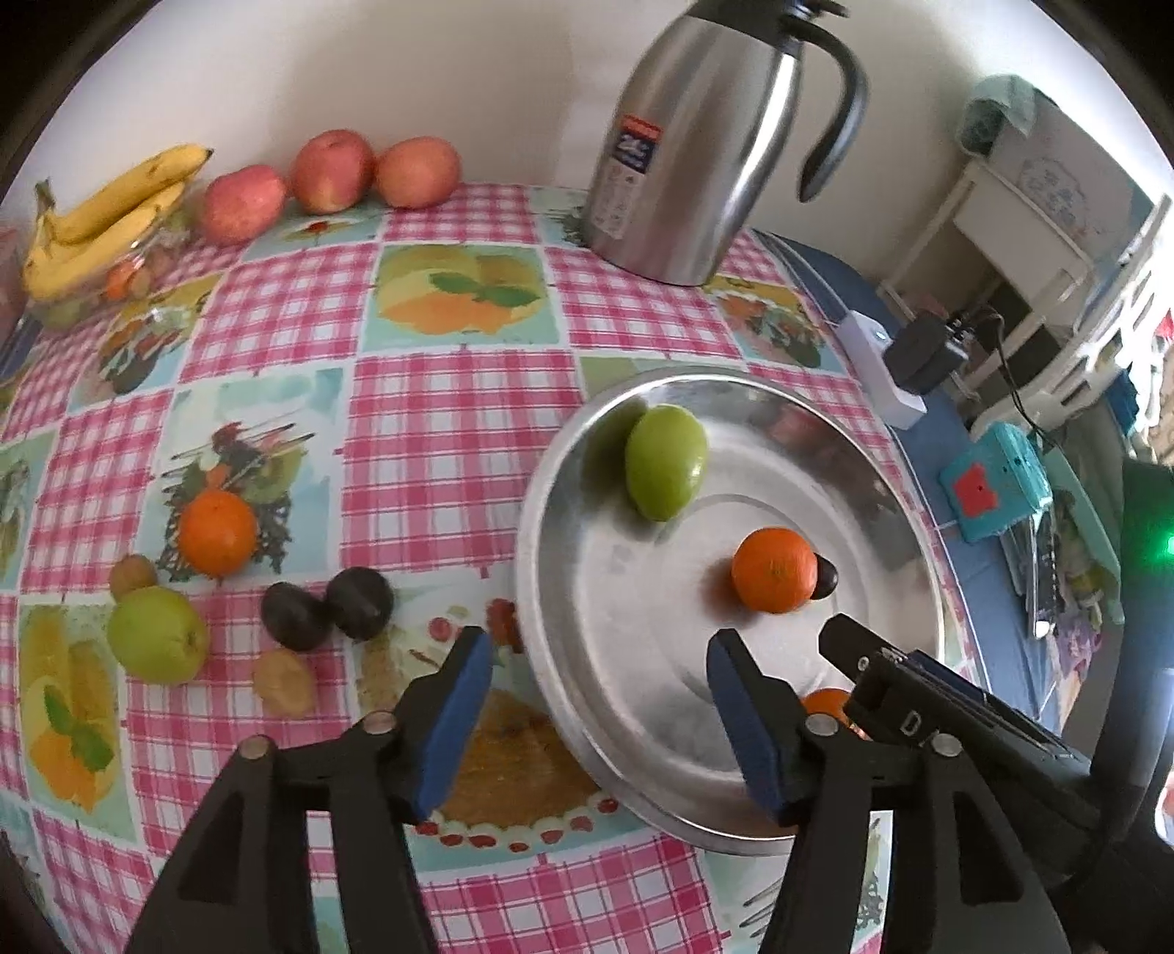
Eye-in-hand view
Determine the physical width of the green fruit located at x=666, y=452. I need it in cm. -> 3.6 centimeters
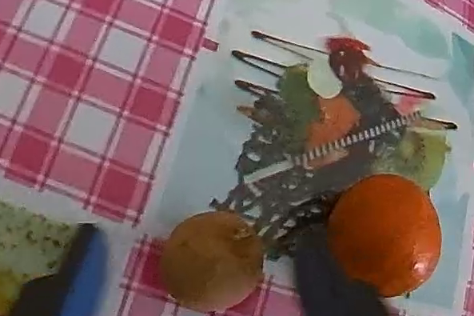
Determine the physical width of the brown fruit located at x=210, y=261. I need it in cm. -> 2.5 centimeters
